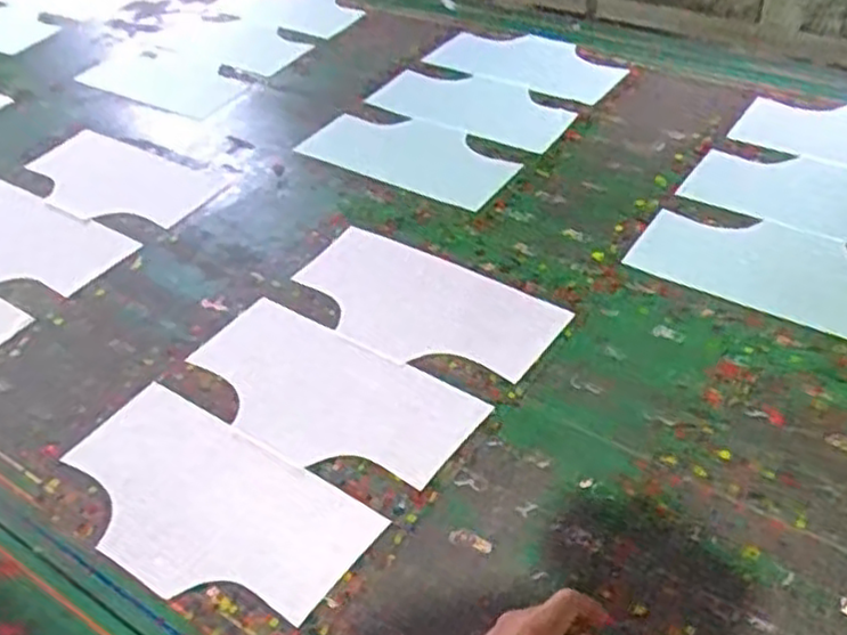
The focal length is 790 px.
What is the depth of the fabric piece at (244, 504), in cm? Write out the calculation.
Edges: (79, 442), (330, 591)
True size ≈ 25.8 cm
Apparent size = √((330 − 79)² + (591 − 442)²) = 292 px
Depth = focal length × true size ÷ apparent size = 790 × 25.8 ÷ 292 = 69.8 cm
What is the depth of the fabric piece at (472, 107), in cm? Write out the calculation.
Edges: (391, 79), (566, 130)
True size ≈ 26.6 cm
Apparent size = √((566 − 391)² + (130 − 79)²) = 182 px
Depth = focal length × true size ÷ apparent size = 790 × 26.6 ÷ 182 = 115.5 cm
